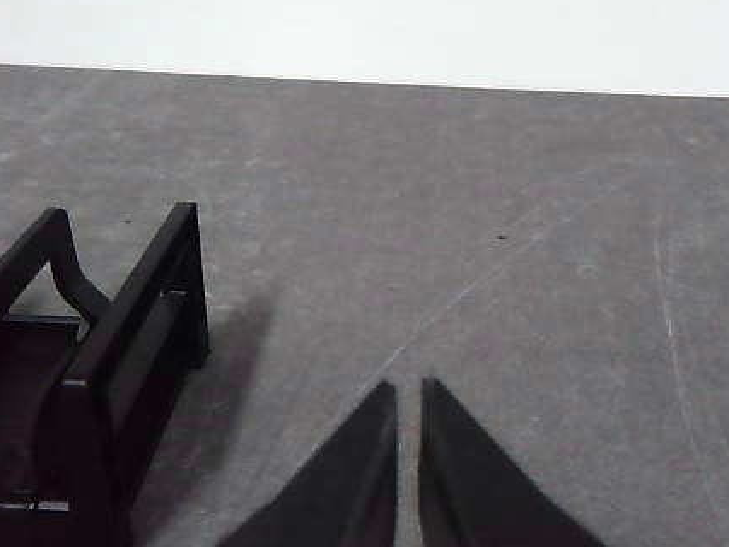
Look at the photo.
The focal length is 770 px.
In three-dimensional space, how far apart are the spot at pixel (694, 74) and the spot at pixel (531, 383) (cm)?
49
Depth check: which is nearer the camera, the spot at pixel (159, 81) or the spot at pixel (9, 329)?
spot at pixel (9, 329)
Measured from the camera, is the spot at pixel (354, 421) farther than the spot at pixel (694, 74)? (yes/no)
No
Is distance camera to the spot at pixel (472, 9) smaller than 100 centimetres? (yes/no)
Yes
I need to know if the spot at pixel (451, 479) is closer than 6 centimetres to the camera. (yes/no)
No
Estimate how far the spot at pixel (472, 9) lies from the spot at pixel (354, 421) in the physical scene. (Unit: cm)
64
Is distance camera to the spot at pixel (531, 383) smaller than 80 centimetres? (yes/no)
Yes
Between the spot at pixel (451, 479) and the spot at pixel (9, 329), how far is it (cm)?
31
